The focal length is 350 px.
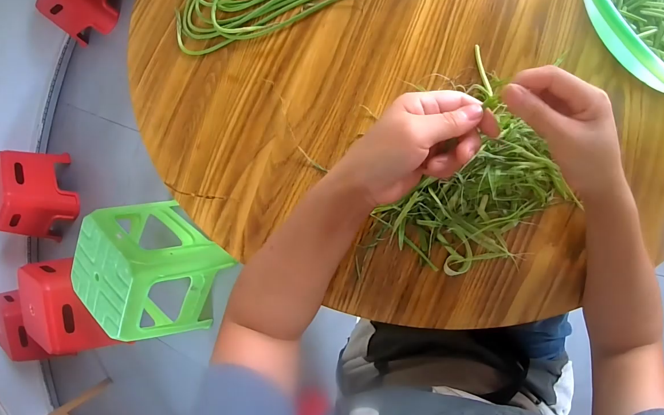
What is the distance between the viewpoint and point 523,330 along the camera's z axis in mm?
405

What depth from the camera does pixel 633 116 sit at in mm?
272

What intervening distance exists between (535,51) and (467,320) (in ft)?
0.977

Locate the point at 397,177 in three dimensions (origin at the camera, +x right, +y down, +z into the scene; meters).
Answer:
(0.045, -0.021, 0.240)

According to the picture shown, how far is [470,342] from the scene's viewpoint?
0.422 m

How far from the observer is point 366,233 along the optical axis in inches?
13.69

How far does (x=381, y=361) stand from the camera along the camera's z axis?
1.510ft

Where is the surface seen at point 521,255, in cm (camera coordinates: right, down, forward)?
(18.3, 5.2, 30.9)

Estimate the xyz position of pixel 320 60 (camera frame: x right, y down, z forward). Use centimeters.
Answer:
(-1.7, -16.2, 36.8)

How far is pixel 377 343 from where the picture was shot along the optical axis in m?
0.483

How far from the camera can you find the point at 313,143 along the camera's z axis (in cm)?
36.7

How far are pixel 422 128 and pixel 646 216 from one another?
282mm

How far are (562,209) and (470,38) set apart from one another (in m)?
0.208

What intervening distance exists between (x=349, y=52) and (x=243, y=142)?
0.156 meters

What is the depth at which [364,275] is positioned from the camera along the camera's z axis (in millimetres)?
351

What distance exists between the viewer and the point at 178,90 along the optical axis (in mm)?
415
